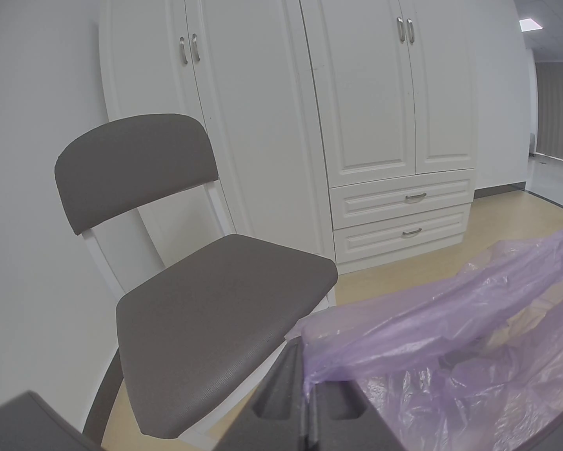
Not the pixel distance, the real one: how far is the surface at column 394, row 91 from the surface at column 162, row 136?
78.8 cm
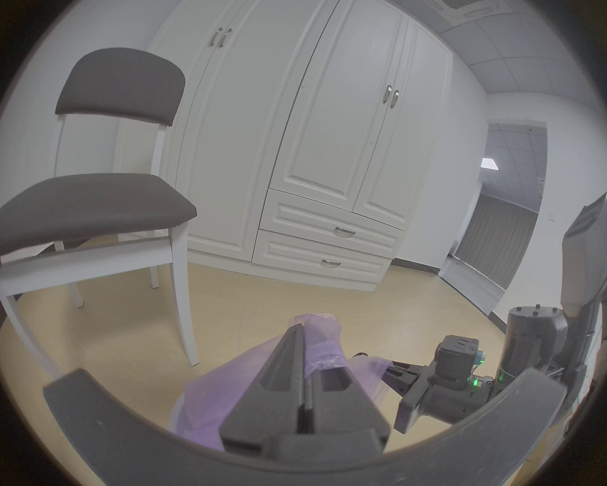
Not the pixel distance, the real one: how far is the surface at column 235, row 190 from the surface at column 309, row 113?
43.8 cm
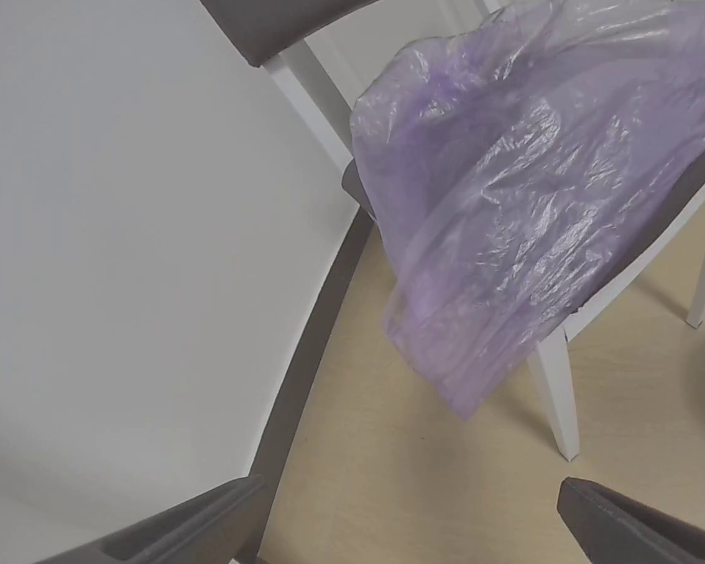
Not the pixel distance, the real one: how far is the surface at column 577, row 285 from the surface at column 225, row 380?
70.4 cm
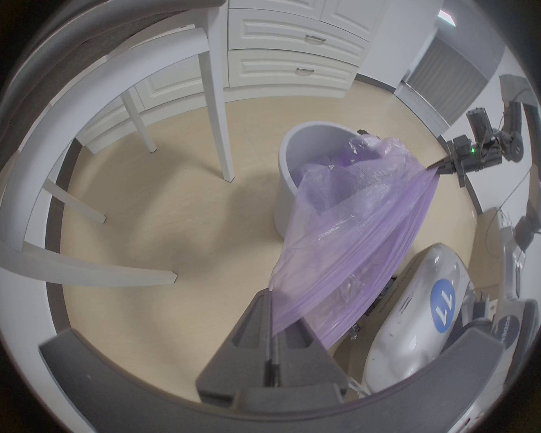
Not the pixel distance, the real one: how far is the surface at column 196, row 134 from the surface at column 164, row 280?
54.1 cm
